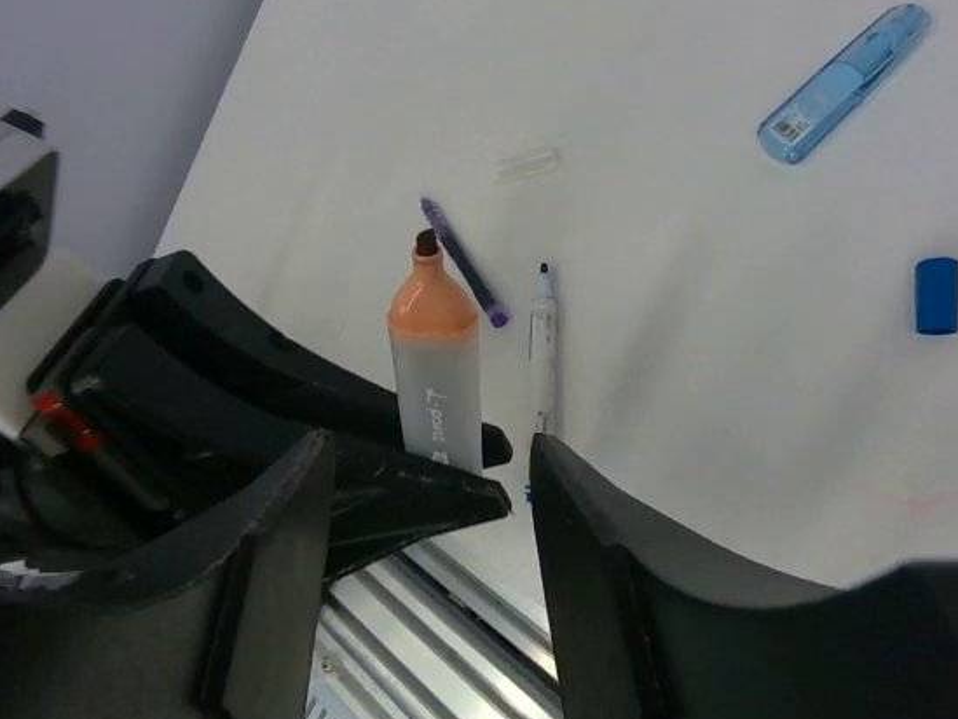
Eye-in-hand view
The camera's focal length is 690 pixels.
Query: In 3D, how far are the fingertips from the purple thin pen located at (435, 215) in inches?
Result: 13.1
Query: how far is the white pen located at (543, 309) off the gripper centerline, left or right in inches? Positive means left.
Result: -2.4
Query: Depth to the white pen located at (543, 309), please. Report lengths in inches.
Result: 15.4
